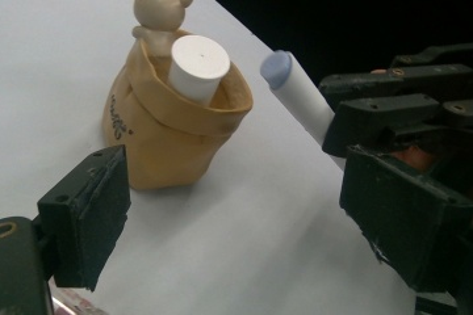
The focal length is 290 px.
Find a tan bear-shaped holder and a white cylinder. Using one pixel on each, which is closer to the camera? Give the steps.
Tan bear-shaped holder: pixel (172, 131), depth ≈ 14.6 cm
White cylinder: pixel (199, 68), depth ≈ 12.3 cm
Comparison: 12.3 < 14.6
Answer: white cylinder
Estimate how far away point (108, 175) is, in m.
0.080
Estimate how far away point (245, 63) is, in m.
0.403
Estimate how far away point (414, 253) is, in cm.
6.6
